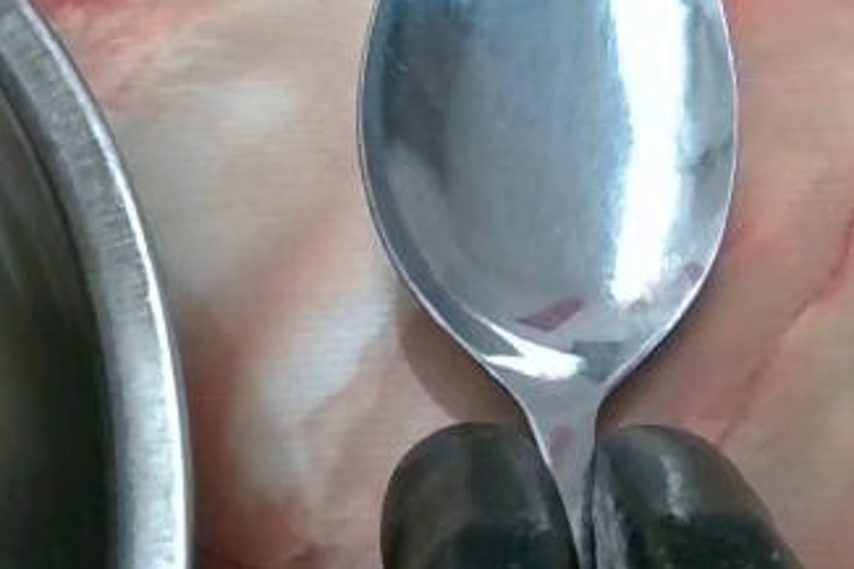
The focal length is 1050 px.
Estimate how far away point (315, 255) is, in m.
0.116
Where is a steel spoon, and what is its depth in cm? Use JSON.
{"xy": [548, 106], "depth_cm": 11.9}
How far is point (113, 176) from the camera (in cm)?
9.0
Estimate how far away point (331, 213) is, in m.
0.118
